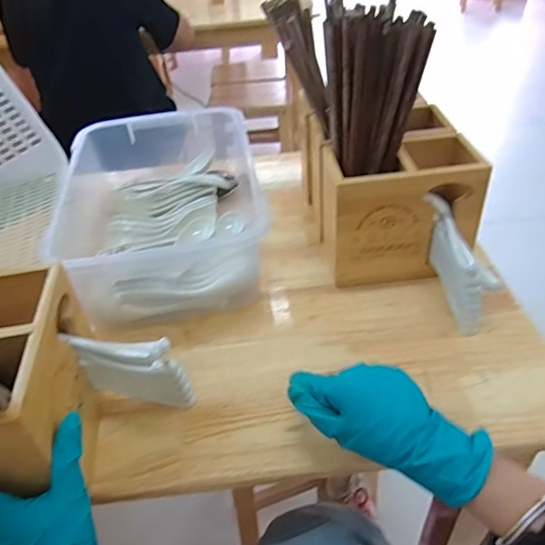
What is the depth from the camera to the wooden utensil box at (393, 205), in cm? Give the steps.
Edge pixels: (302, 177), (490, 177)
True size across the line of sight ≈ 23.8 cm
Size in the image = 490 − 302 = 188 px
Focal length ≈ 490 px
Distance from the camera = focal length × true size ÷ size in the image = 490 × 23.8 ÷ 188 = 62.0 cm
